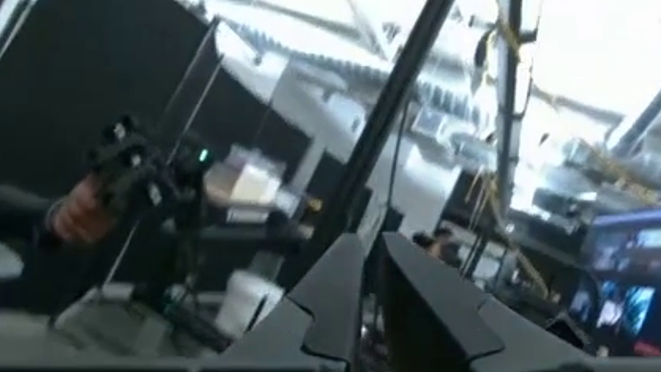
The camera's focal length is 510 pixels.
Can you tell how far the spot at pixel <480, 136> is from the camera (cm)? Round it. 413
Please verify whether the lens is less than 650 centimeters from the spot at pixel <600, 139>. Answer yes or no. yes
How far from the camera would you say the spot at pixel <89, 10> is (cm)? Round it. 229
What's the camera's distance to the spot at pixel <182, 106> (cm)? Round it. 285
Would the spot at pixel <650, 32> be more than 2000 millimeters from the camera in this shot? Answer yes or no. yes
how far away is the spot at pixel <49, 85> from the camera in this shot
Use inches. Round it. 86
